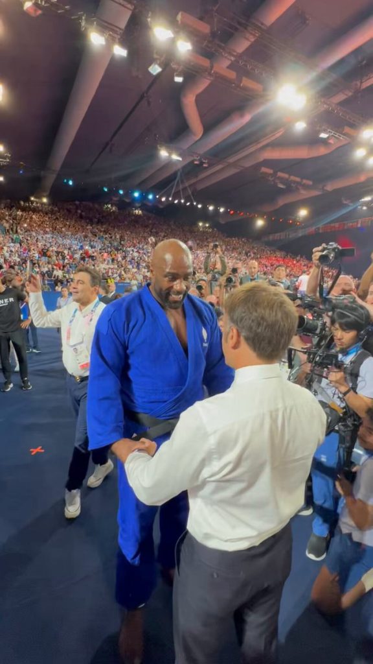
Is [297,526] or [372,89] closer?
[297,526]

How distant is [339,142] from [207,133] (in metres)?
4.45

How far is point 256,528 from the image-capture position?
0.91 m

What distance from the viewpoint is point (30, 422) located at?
368 centimetres

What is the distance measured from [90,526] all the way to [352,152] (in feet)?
47.4

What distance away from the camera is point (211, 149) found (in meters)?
12.5

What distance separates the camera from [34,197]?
58.5 feet

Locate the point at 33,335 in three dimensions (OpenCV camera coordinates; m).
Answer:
(-3.30, 0.08, 6.67)

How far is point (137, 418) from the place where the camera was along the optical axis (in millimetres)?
1451

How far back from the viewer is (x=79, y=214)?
18.1 metres

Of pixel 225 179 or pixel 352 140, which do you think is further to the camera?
pixel 225 179

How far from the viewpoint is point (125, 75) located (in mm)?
7344

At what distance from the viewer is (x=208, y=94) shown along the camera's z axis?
27.6 ft

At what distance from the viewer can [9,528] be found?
2203 millimetres

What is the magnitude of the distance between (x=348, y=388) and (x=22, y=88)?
34.8 feet

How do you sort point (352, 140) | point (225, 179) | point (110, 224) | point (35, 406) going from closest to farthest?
point (35, 406) → point (352, 140) → point (225, 179) → point (110, 224)

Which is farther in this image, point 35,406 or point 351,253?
point 35,406

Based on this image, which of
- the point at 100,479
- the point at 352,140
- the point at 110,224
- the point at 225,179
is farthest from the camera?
the point at 110,224

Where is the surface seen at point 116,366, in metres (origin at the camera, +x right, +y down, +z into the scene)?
(-0.32, 0.16, 1.39)

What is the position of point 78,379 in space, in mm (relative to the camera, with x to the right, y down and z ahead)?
(-837, 367, 2393)

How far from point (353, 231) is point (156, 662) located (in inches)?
986

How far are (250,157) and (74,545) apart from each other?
13628mm

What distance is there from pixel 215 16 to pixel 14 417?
24.3 feet
